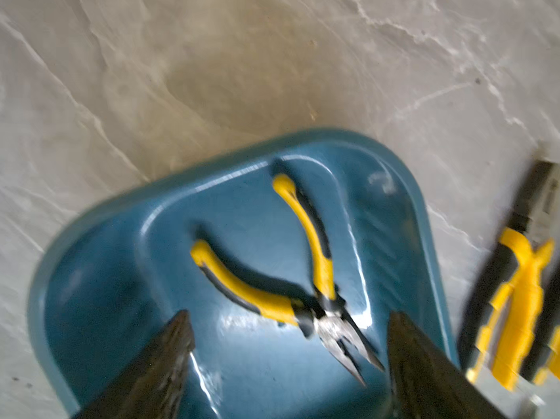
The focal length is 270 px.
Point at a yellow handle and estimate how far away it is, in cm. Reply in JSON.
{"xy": [285, 188], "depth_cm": 16.0}
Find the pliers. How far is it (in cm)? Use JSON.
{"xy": [325, 319], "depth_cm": 18.4}
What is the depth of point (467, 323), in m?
0.209
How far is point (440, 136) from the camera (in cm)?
18.3
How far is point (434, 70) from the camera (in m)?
0.174
